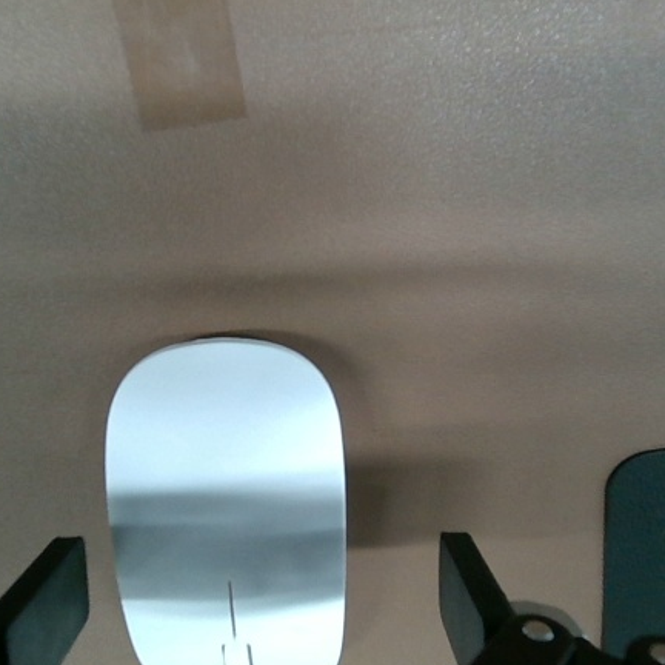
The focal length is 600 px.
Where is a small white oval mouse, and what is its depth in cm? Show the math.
Pixel: (228, 487)
Opposite edges: (108, 510), (344, 510)
Size in the image = 344 - 108 = 236 px
Real size ≈ 5.9 cm
Depth = focal length · real size / size in the image = 600 · 5.9 / 236 = 15.0 cm
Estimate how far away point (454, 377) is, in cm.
15.6
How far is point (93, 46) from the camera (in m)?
0.128
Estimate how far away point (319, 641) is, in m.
0.162
